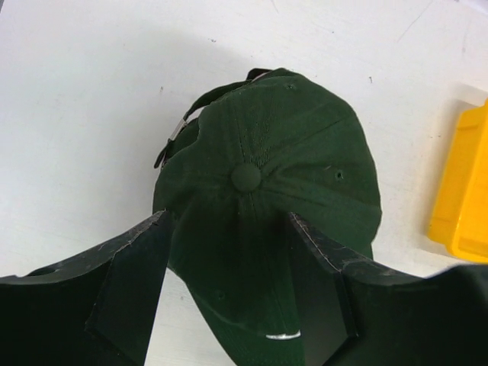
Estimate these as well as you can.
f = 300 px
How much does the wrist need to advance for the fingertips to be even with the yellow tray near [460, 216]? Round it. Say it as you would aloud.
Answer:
Six inches.
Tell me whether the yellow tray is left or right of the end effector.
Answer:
Right.
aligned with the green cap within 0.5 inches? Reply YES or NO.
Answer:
NO.
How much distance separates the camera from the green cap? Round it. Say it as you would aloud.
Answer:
Six inches.
